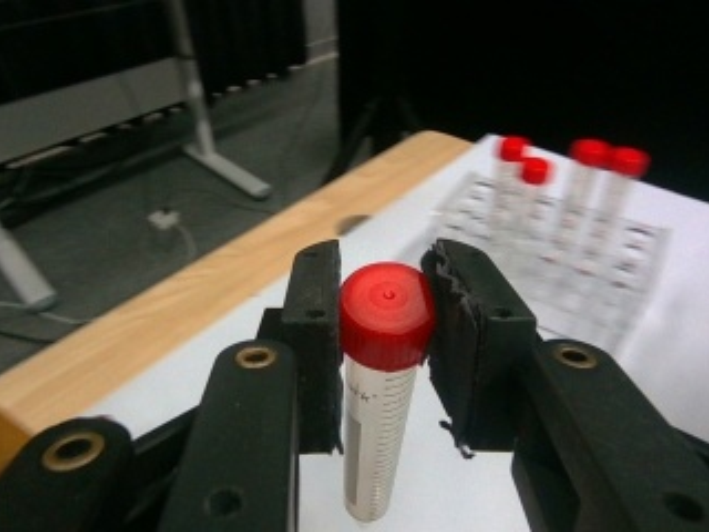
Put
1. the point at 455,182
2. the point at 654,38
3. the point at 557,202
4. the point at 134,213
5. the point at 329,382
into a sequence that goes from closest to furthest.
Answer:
1. the point at 329,382
2. the point at 557,202
3. the point at 455,182
4. the point at 654,38
5. the point at 134,213

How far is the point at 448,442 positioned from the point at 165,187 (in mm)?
1642

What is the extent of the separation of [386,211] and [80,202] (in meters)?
1.525

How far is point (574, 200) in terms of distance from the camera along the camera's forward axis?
0.362 metres

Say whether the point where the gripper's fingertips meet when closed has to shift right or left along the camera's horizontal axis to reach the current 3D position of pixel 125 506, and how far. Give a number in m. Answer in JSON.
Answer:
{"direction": "left", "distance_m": 0.033}

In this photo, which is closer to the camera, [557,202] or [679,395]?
[679,395]

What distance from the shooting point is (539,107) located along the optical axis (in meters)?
1.184

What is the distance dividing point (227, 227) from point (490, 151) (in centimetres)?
108.6

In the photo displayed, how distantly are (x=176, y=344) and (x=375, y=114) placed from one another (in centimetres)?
133.2

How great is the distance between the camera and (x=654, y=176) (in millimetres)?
1016

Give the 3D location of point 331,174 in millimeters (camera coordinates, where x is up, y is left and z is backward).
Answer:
(306, 79, -1602)

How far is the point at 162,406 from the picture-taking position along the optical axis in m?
0.322

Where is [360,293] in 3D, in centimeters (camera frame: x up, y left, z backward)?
(-0.5, -0.1, -9.1)

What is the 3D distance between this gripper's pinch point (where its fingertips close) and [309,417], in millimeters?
41

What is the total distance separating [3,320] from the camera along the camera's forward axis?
4.021 feet

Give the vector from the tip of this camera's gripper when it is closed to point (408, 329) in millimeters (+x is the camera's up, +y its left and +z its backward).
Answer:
(-4, -3, 28)

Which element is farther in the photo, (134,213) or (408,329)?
(134,213)

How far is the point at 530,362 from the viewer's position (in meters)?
0.072

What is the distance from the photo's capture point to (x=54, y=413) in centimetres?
34.0

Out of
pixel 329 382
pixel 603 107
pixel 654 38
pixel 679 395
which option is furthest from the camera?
pixel 603 107

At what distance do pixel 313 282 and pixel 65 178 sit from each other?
1994 millimetres

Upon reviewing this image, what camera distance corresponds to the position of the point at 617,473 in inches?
1.98

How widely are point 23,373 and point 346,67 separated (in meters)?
1.309

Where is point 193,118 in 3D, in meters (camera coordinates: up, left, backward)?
(0.529, 0.577, -1.708)

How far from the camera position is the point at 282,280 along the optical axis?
41.8 cm

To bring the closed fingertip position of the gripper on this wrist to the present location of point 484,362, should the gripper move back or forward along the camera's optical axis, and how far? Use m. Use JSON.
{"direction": "back", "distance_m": 0.039}
